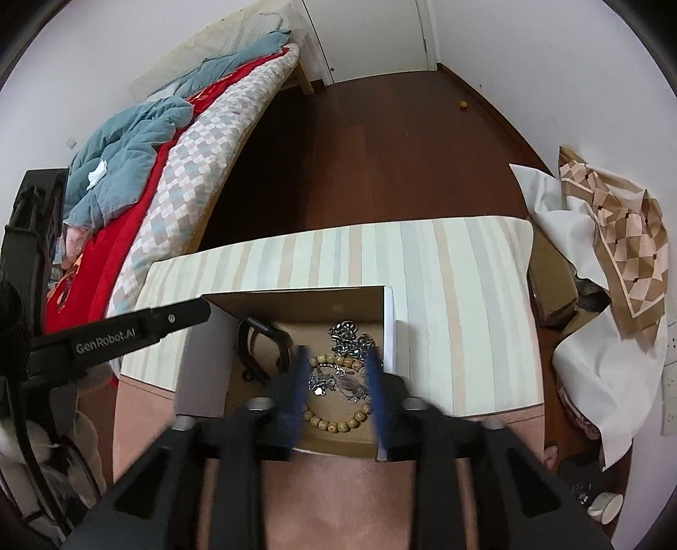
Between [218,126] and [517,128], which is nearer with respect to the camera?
[218,126]

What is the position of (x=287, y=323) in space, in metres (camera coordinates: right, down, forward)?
(-0.051, 0.037, 0.266)

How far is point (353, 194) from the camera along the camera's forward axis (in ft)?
3.162

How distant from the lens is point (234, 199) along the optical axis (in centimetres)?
116.4

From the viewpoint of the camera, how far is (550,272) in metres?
0.478

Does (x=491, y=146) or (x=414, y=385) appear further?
(x=491, y=146)

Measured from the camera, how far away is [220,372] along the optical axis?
244 mm

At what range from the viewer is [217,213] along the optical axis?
3.775 ft

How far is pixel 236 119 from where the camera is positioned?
25.83 inches

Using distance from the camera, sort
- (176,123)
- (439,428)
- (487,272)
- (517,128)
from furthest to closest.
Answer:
(517,128)
(176,123)
(487,272)
(439,428)

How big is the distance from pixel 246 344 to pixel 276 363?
4.0 cm

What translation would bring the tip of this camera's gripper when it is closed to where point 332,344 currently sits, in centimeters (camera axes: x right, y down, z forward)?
(-0.5, 1.8, 11.8)

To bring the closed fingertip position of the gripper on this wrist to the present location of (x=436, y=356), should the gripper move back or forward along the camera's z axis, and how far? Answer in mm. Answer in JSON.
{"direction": "forward", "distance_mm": 88}

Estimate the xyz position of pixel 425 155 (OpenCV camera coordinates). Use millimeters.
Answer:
(386, -573, 978)

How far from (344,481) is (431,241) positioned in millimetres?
258

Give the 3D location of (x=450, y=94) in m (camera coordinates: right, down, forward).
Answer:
(0.734, -1.246, 1.217)

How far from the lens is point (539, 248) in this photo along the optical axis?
1.702ft

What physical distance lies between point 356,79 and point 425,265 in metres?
2.156

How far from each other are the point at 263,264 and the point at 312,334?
0.118 metres

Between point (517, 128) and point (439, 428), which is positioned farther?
point (517, 128)

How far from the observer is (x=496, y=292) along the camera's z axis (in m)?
0.226

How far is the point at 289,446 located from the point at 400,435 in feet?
0.118

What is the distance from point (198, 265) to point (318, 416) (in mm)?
278

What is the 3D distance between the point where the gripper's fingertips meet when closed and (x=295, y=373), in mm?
31

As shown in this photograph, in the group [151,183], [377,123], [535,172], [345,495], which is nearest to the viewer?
[345,495]

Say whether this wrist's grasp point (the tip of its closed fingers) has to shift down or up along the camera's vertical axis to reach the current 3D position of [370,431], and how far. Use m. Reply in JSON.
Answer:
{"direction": "down", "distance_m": 0.089}

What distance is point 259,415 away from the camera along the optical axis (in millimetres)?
76
